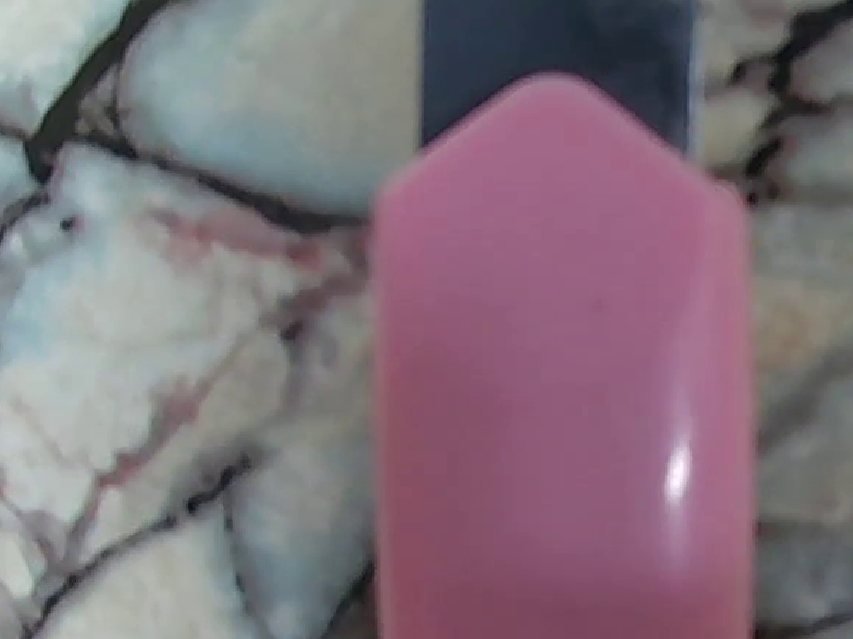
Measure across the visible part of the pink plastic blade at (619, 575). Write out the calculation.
Real size ≈ 2.5 cm
Edges: (378, 579), (750, 574)
Size in pixels = √((750 − 378)² + (579 − 574)²) = 372 px
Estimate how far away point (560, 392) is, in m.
0.061
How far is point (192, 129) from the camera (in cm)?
9.0
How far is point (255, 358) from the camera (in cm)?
9.3
